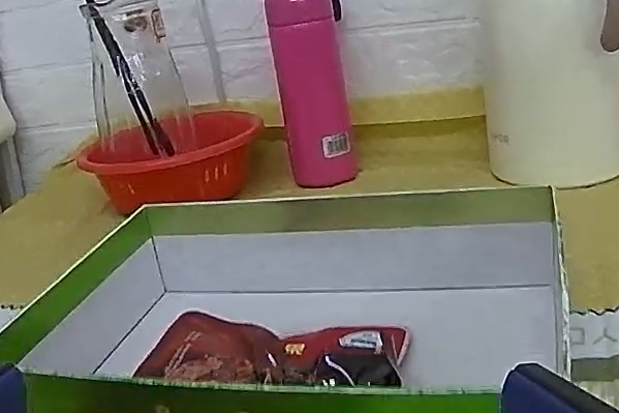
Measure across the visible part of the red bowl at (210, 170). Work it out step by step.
Actual span ≈ 14.8 cm
Edges: (93, 174), (249, 149)
Apparent span = √((249 - 93)² + (174 - 149)²) = 158 px
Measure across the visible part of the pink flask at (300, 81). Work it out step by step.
Actual span ≈ 6.2 cm
Edges: (278, 85), (343, 74)
Apparent span = √((343 - 278)² + (85 - 74)²) = 66 px
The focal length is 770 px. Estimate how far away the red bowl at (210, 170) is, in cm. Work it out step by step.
Distance = focal length × actual span / apparent span = 770 × 14.8 / 158 = 72.1 cm
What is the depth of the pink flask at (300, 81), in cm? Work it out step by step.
Distance = focal length × actual span / apparent span = 770 × 6.2 / 66 = 72.3 cm
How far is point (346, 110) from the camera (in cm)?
72.9
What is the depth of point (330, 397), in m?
0.29
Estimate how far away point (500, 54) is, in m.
0.64
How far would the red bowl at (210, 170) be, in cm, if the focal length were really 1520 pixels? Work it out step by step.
Distance = focal length × actual span / apparent span = 1520 × 14.8 / 158 = 142.4 cm
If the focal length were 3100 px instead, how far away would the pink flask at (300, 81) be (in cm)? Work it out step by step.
Distance = focal length × actual span / apparent span = 3100 × 6.2 / 66 = 291.2 cm
